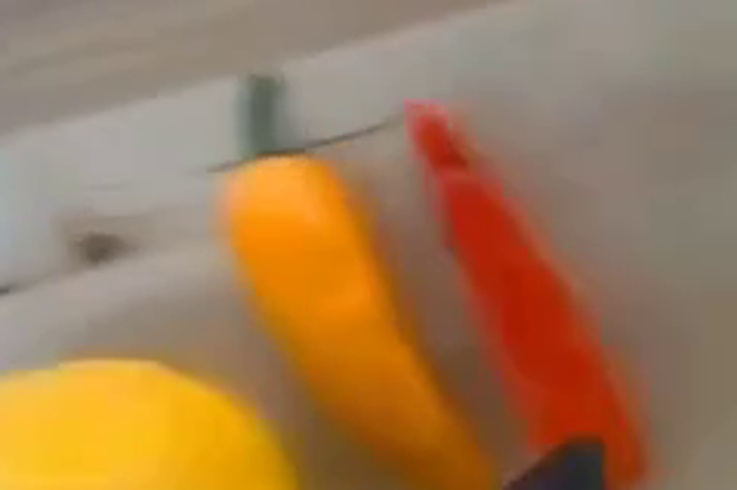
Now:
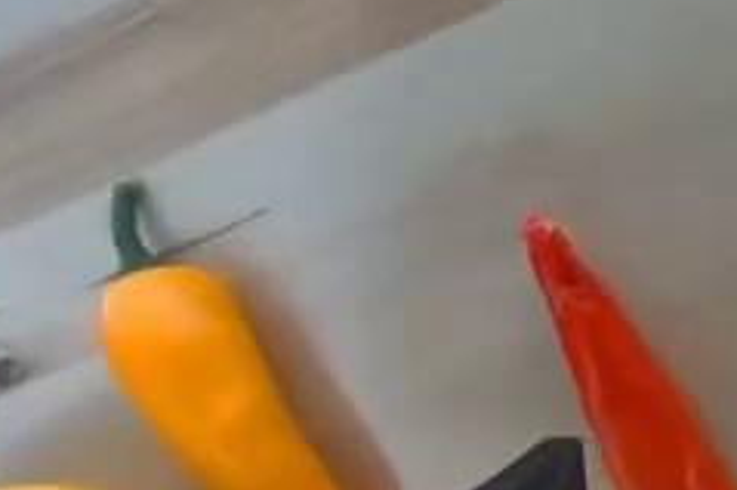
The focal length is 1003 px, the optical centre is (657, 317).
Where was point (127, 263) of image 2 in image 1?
[251, 153]
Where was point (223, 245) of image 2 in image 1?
[346, 149]
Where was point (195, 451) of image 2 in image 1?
[302, 344]
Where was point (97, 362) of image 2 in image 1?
[208, 245]
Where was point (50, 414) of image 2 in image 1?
[139, 295]
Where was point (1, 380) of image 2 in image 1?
[91, 256]
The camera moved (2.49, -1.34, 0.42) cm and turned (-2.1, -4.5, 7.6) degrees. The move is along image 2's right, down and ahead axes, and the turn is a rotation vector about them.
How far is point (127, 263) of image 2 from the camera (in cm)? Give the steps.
Match in image 1: (251, 153)
Lens distortion: small
Corrected for the turn = (251, 153) rotated by (2.1, 4.5, -7.6) degrees = (318, 169)
Shift in x = 318 - 127 = 191 px
Pixels from centre = 318 - 657 = -339 px
Depth = (focal length · move right - pixels from centre · move ahead) / shift = (1003 · 2.49 - (-339) · 0.42) / 191 = (2497.47 - (-142.38)) / 191 = 2639.85 / 191 = 13.8 cm
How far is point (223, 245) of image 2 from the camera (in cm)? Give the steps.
Match in image 1: (346, 149)
Lens distortion: small
Corrected for the turn = (346, 149) rotated by (2.1, 4.5, -7.6) degrees = (407, 152)
Shift in x = 407 - 223 = 184 px
Pixels from centre = 407 - 657 = -250 px
Depth = (focal length · move right - pixels from centre · move ahead) / shift = (1003 · 2.49 - (-250) · 0.42) / 184 = (2497.47 - (-105)) / 184 = 2602.47 / 184 = 14.1 cm
